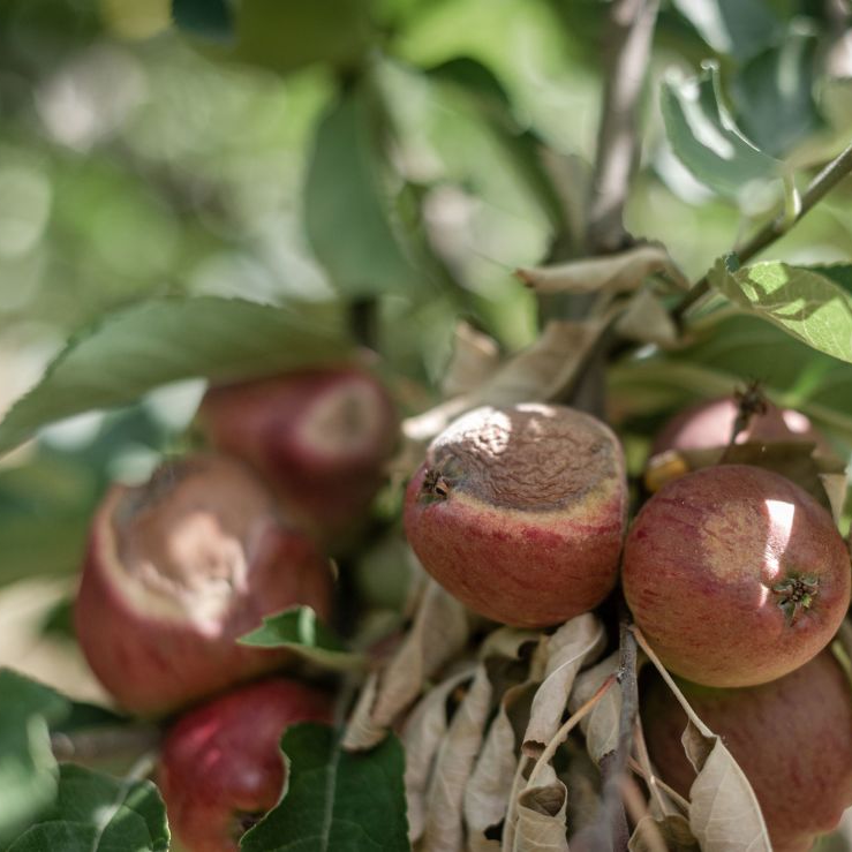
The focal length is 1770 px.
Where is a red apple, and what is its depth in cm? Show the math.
Location: (190, 583)
Edges: (105, 686), (264, 487)
Apparent size = sqrt((264 - 105)^2 + (686 - 487)^2) = 255 px
Actual size ≈ 6.6 cm
Distance from the camera = focal length * actual size / apparent size = 1770 * 6.6 / 255 = 45.8 cm
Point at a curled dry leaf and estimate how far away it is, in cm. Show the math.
Location: (510, 384)
Edges: (390, 466), (615, 317)
Apparent size = sqrt((615 - 390)^2 + (466 - 317)^2) = 270 px
Actual size ≈ 6.8 cm
Distance from the camera = focal length * actual size / apparent size = 1770 * 6.8 / 270 = 44.6 cm
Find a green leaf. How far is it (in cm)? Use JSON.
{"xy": [168, 356], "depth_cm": 49.9}
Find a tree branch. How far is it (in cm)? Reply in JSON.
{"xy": [832, 170], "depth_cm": 39.2}
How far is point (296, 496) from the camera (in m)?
0.512
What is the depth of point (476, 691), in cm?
40.6
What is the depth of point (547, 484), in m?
0.390
